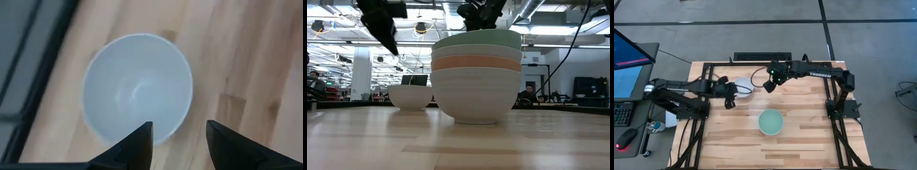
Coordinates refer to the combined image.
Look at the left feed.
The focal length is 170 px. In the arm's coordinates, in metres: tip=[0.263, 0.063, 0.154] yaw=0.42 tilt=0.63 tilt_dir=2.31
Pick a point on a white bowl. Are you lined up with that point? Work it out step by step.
White bowl: pixel (138, 85)
Where the gripper would land, going straight down: (193, 135)
Gap right in the image ≈ -0.085 m
Gap up in the image ≈ 0.080 m
Image right, in the arm's axes = (cos(yaw), sin(yaw)) = (cos(0.42), sin(0.42)) = (0.913, 0.408)
Image up, in the arm's axes = (-sin(yaw), cos(yaw)) = (-0.408, 0.913)
Move = gap right * image right + gap up * image up = -0.085 * (0.913, 0.408) + 0.080 * (-0.408, 0.913) = (-0.110, 0.038) m
Target = tip + move = (0.263, 0.063) + (-0.110, 0.038) = (0.153, 0.101) m
Length of the move = sqrt((-0.110)^2 + 0.038^2) = 0.116 m
Lined up (within 0.02 m)? 0.116 >= 0.02, so no
